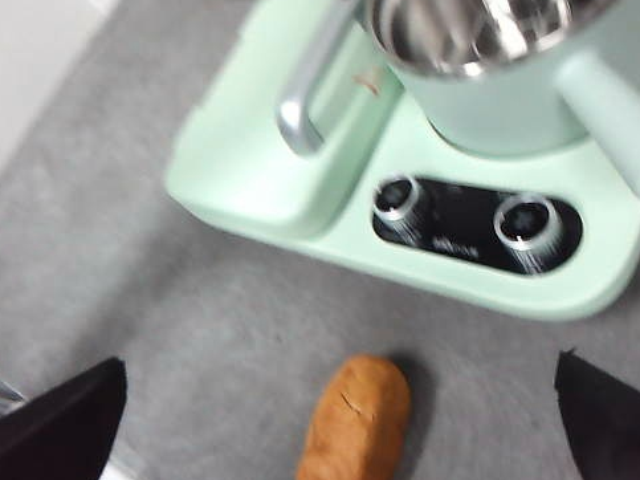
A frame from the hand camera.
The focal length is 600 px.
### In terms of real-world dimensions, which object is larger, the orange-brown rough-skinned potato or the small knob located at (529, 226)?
The orange-brown rough-skinned potato.

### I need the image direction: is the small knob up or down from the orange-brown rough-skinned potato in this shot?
Up.

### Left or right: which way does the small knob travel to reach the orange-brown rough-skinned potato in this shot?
Left.

